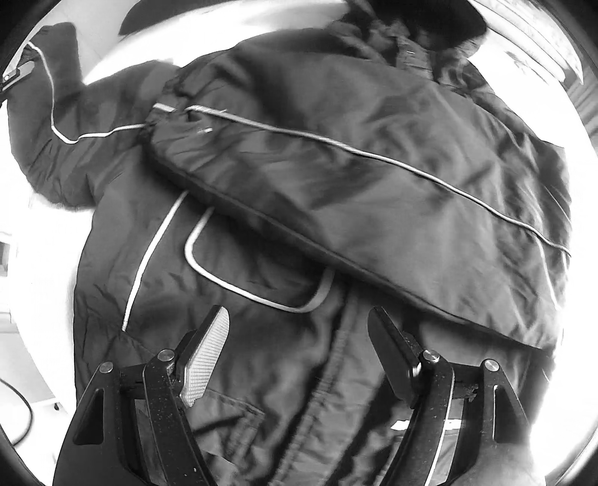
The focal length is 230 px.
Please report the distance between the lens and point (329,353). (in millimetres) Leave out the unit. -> 164
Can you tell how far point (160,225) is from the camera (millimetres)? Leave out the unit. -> 177
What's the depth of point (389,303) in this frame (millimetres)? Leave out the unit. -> 170
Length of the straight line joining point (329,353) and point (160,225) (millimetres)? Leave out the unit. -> 178
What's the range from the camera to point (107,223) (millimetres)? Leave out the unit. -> 180
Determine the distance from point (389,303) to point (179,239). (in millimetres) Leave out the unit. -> 179
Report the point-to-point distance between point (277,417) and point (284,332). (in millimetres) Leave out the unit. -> 79
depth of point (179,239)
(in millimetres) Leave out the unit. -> 174
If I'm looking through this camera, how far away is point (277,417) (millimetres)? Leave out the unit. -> 154
